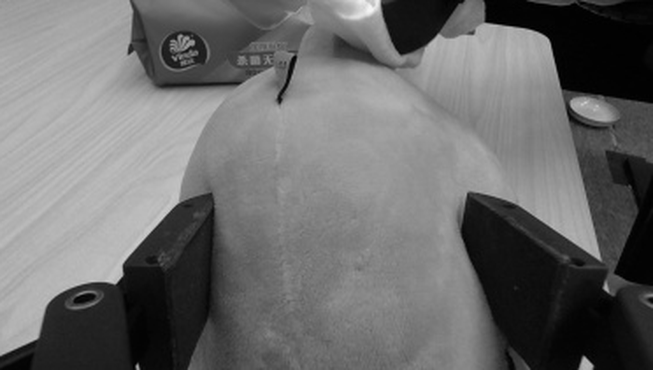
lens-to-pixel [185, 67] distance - 283 mm
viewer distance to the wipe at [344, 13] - 103 mm
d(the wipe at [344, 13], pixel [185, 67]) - 216 mm
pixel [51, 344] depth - 46 mm
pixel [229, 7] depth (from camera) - 268 mm
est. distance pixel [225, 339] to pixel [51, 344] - 31 mm
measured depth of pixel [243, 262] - 72 mm
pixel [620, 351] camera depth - 56 mm
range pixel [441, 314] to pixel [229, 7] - 264 mm
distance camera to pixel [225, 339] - 71 mm
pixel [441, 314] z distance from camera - 68 mm
